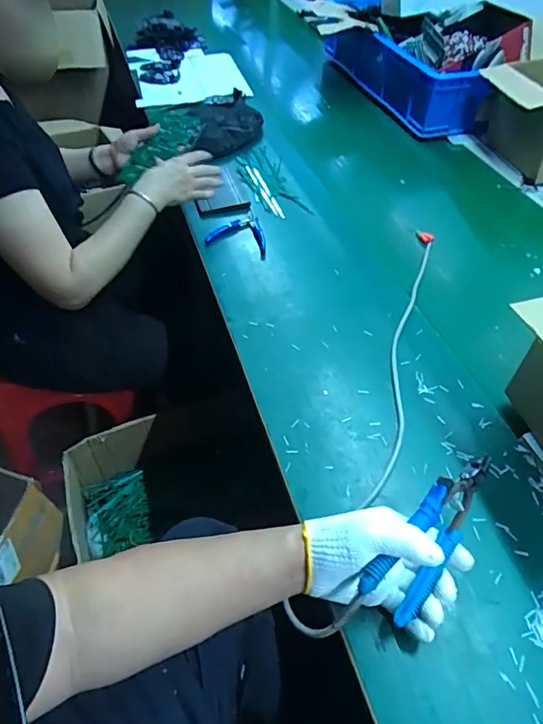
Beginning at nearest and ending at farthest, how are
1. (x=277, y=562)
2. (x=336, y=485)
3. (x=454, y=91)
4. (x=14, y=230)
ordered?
(x=277, y=562) → (x=336, y=485) → (x=14, y=230) → (x=454, y=91)

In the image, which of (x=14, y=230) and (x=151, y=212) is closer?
(x=14, y=230)

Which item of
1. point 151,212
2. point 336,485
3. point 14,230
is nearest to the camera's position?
point 336,485

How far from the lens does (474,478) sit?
492 millimetres

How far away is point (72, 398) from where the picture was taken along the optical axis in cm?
104.0

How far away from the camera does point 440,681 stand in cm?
44.9

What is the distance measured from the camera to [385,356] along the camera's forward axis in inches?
27.79

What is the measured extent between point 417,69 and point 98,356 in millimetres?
1016

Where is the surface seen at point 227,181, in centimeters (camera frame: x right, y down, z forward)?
(-8.2, -33.4, 90.9)

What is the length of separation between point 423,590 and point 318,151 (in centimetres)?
109.9

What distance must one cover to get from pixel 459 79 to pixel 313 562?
116.7 centimetres

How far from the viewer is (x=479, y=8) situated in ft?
4.147

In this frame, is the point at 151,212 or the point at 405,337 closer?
the point at 405,337

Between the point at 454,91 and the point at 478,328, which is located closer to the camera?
the point at 478,328

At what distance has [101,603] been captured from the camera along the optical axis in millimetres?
396

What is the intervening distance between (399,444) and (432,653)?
0.734 ft

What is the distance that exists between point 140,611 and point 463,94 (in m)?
1.264

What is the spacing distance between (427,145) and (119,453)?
102.7 cm

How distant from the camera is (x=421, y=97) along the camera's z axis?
3.901 feet

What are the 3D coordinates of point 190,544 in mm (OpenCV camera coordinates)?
(-77, 173, 464)

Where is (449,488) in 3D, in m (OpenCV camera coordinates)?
(0.173, 0.123, 0.476)

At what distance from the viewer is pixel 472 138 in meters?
1.216

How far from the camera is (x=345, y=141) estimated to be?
4.226 ft
